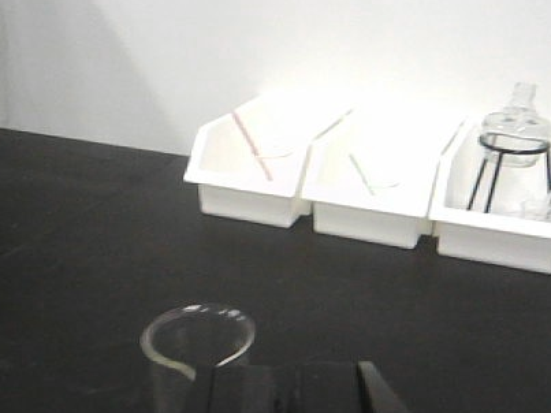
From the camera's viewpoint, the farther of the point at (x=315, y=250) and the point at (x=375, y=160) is the point at (x=375, y=160).
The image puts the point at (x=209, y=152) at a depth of 0.891 m.
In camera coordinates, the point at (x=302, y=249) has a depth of 0.806 m.
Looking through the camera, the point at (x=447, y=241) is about 0.780 m away.
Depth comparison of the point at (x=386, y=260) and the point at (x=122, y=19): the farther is the point at (x=122, y=19).
